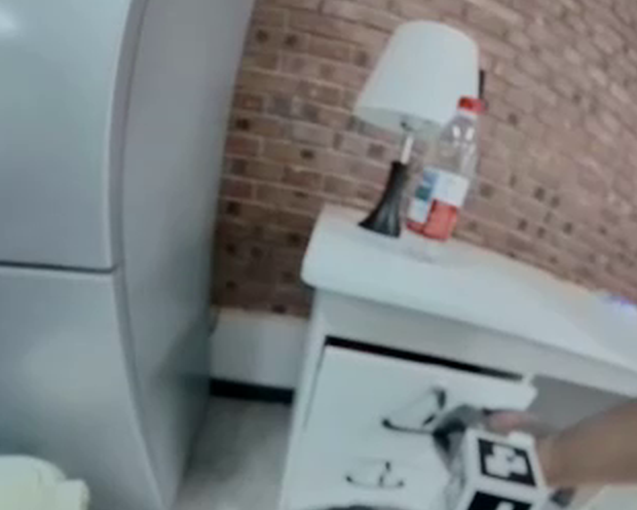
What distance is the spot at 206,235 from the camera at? 768 millimetres, roughly.
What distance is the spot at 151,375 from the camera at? 459 millimetres, roughly.
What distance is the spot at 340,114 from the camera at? 823 millimetres, roughly.
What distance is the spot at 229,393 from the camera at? 1019 millimetres, roughly.
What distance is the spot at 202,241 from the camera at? 729 millimetres, roughly.
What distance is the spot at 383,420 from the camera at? 362 millimetres, roughly.
